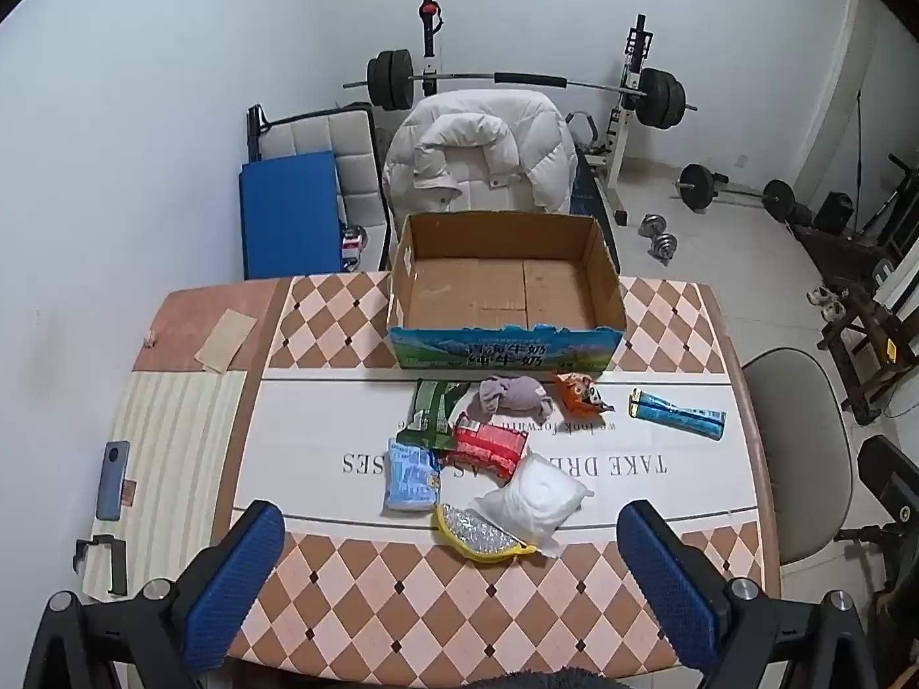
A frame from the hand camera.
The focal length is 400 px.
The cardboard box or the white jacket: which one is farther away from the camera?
As for the cardboard box and the white jacket, the farther away is the white jacket.
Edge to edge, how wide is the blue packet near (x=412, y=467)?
To grasp the blue packet near (x=412, y=467), the gripper must open about 7.1 centimeters.
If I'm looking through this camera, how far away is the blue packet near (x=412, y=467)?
The depth of the blue packet near (x=412, y=467) is 51.5 centimeters.
